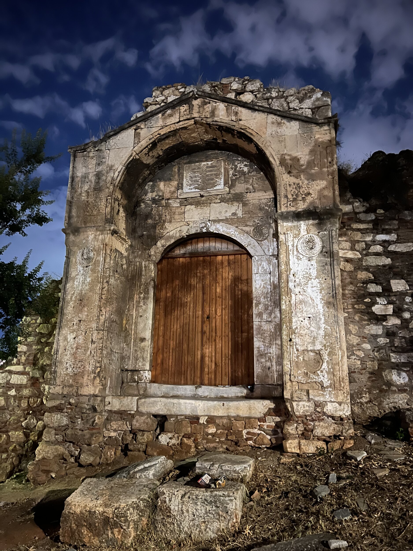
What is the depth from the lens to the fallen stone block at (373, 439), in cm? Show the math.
Edges: (365, 433), (381, 442)
True span across the line of sight ~ 19.7 cm
Apparent span = sqrt((381 - 365)**2 + (442 - 433)**2) = 18 px
Focal length ~ 370 px
Distance = focal length * true span / apparent span = 370 * 19.7 / 18 = 404.9 cm
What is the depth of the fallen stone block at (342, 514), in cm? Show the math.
Edges: (333, 516), (350, 512)
True span across the line of sight ~ 12.7 cm
Apparent span = sqrt((350 - 333)**2 + (516 - 512)**2) = 17 px
Distance = focal length * true span / apparent span = 370 * 12.7 / 17 = 276.4 cm
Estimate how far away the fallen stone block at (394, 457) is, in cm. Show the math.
Edges: (383, 457), (405, 457)
True span across the line of sight ~ 21.3 cm
Apparent span = 405 - 383 = 22 px
Distance = focal length * true span / apparent span = 370 * 21.3 / 22 = 358.2 cm
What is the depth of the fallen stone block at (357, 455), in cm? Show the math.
Edges: (346, 455), (367, 455)
True span across the line of sight ~ 20.9 cm
Apparent span = 367 - 346 = 21 px
Distance = focal length * true span / apparent span = 370 * 20.9 / 21 = 368.2 cm
